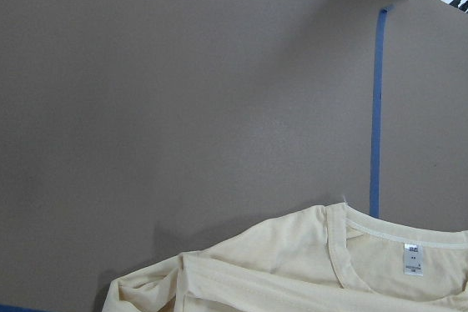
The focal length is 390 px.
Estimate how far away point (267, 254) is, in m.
0.294
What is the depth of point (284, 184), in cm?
32.0
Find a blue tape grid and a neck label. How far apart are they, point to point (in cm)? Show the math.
Blue tape grid: at (381, 23), depth ≈ 41.6 cm
Neck label: at (412, 251), depth ≈ 34.4 cm
Difference across the image ≈ 22.5 cm
Depth difference = 41.6 - 34.4 = 7.2 cm
Straight-line distance = √(difference across the image² + depth difference²) = √(22.5² + 7.2²) = 23.6 cm
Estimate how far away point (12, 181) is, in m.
0.251
